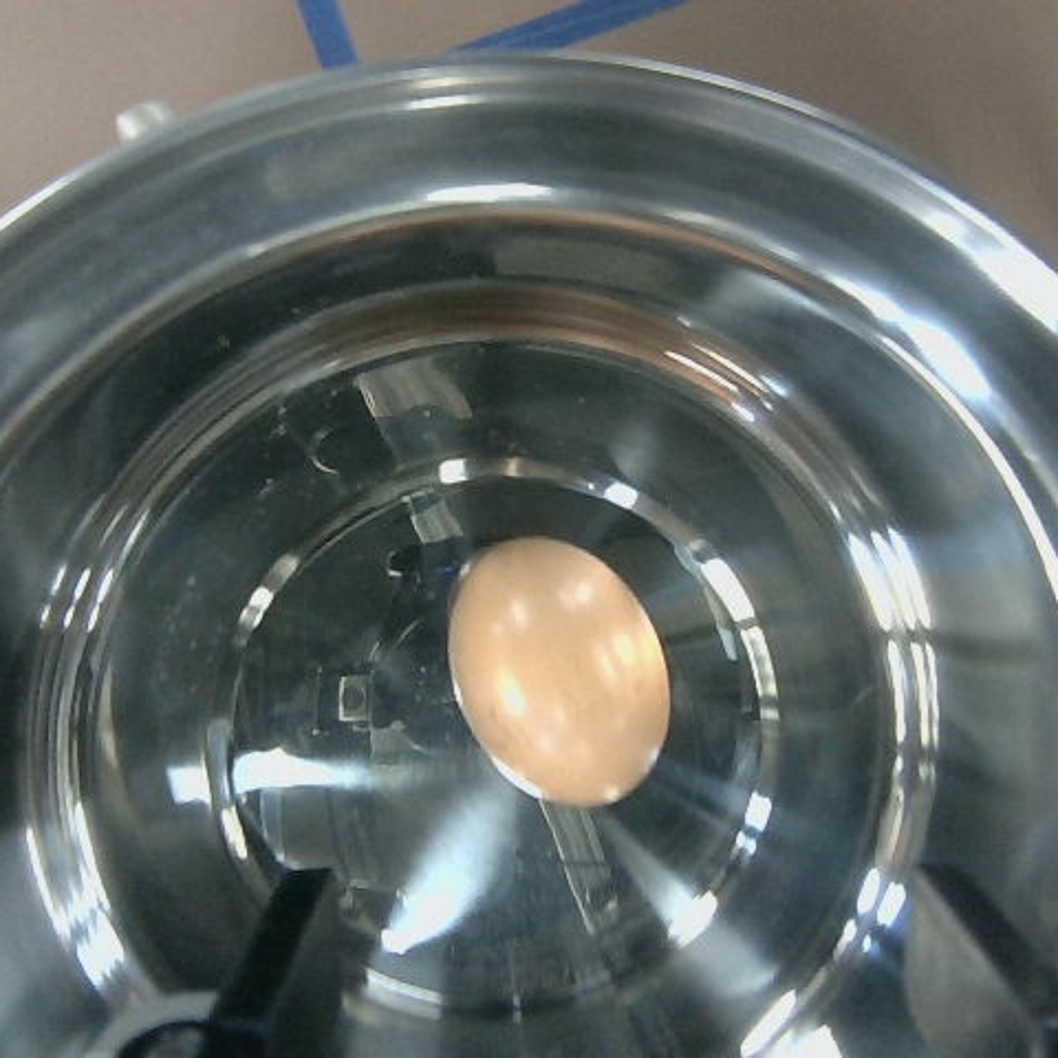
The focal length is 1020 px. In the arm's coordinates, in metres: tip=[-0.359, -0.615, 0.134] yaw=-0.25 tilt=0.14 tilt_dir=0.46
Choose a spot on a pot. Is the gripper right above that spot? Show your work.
Pot: pixel (153, 336)
Spot straight below the gripper: (557, 771)
Error right in the image: about -0.072 m
Error up in the image: about 0.090 m
Image right, in the arm's axes = (cos(yaw), sin(yaw)) = (cos(-0.25), sin(-0.25)) = (0.969, -0.247)
Image up, in the arm's axes = (-sin(yaw), cos(yaw)) = (0.247, 0.969)
Move = error right * image right + error up * image up = -0.072 * (0.969, -0.247) + 0.090 * (0.247, 0.969) = (-0.048, 0.105) m
Goal = tip + move = (-0.359, -0.615) + (-0.048, 0.105) = (-0.407, -0.510) m
Distance to move = sqrt((-0.048)^2 + 0.105^2) = 0.115 m
Lined up (within 0.02 m)? 0.115 >= 0.02, so no
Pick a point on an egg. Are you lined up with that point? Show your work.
Egg: pixel (560, 673)
Spot straight below the gripper: (557, 771)
Error right in the image: about 0.001 m
Error up in the image: about 0.023 m
Image right, in the arm's axes = (cos(yaw), sin(yaw)) = (cos(-0.25), sin(-0.25)) = (0.969, -0.247)
Image up, in the arm's axes = (-sin(yaw), cos(yaw)) = (0.247, 0.969)
Move = error right * image right + error up * image up = 0.001 * (0.969, -0.247) + 0.023 * (0.247, 0.969) = (0.007, 0.022) m
Goal = tip + move = (-0.359, -0.615) + (0.007, 0.022) = (-0.352, -0.593) m
Distance to move = sqrt(0.007^2 + 0.022^2) = 0.023 m
Lined up (within 0.02 m)? 0.023 >= 0.02, so no
